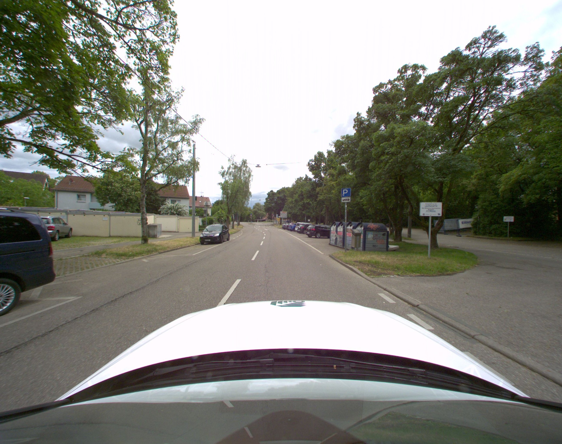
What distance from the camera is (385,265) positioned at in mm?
6790

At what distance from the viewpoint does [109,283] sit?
5783 millimetres

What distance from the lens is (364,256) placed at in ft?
26.6

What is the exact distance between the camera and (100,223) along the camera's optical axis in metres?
18.0

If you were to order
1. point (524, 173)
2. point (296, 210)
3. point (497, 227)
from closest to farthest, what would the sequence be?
point (524, 173) < point (497, 227) < point (296, 210)

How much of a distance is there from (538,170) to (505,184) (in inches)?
91.7

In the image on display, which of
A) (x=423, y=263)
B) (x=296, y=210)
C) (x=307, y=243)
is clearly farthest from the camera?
(x=296, y=210)

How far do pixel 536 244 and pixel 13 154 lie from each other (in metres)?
29.7

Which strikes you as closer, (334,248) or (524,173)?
(334,248)

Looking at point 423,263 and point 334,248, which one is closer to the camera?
point 423,263

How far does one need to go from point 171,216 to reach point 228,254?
2499 cm

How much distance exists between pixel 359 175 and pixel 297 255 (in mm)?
8367

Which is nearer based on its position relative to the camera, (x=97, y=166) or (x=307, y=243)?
(x=97, y=166)

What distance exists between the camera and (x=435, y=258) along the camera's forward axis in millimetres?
7774

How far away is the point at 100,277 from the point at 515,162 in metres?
32.0

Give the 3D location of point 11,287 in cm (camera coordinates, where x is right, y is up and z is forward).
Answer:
(-501, -121, 386)

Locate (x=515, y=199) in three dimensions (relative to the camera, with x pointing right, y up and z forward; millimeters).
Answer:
(23414, 2130, 21383)

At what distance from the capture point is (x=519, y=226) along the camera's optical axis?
19.8 meters

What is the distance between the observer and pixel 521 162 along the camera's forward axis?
56.2 feet

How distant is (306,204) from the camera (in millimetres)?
50576

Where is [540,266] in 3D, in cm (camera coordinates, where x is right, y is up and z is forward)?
(893, -156, 734)

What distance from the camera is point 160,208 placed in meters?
36.6

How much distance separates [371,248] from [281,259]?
5320mm
